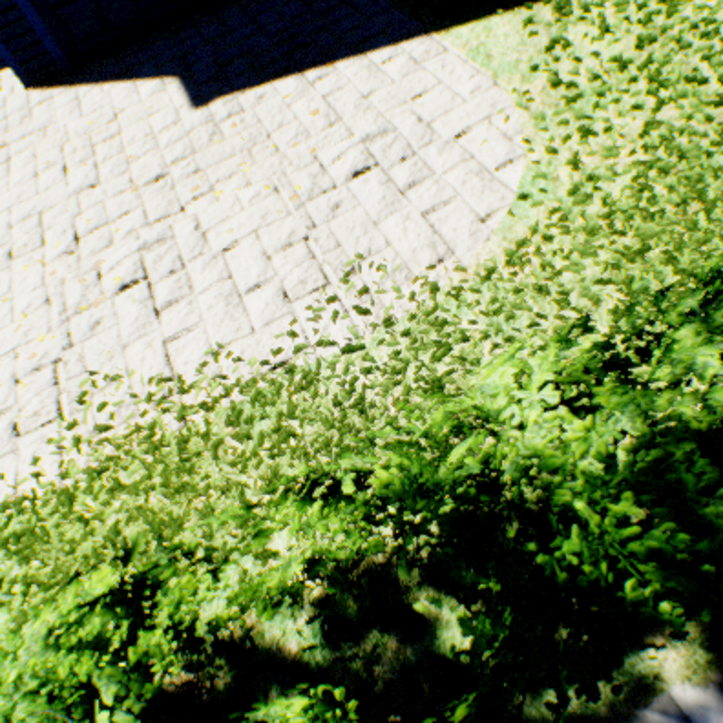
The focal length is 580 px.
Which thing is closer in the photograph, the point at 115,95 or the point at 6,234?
the point at 6,234

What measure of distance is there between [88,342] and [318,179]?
269cm

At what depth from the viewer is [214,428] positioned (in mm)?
4397

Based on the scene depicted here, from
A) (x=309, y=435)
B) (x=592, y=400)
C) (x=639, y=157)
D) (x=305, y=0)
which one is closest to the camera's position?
(x=592, y=400)

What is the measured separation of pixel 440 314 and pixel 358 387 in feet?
2.86

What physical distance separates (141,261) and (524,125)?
395 centimetres

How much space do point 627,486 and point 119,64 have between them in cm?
932

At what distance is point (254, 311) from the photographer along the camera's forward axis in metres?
4.99

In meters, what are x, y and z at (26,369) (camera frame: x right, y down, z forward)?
(-3.06, 0.07, 5.25)

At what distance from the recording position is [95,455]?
4.42m

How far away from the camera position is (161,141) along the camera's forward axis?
701 cm

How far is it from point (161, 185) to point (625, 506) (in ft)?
19.8

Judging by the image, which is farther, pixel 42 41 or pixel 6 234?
pixel 42 41

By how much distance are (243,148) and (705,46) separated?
468cm

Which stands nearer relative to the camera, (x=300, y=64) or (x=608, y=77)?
(x=608, y=77)

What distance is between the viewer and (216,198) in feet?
19.9

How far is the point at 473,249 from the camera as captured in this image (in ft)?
15.8

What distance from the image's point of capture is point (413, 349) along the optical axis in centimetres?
433

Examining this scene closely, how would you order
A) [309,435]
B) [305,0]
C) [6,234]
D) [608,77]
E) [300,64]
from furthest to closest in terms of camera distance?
[305,0], [300,64], [6,234], [608,77], [309,435]

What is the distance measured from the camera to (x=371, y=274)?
16.1 feet

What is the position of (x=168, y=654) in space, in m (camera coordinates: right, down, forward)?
(-1.16, 1.75, 3.48)

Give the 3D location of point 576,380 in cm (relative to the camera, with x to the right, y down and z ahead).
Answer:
(89, 8, 246)

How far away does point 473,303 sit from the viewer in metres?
4.42
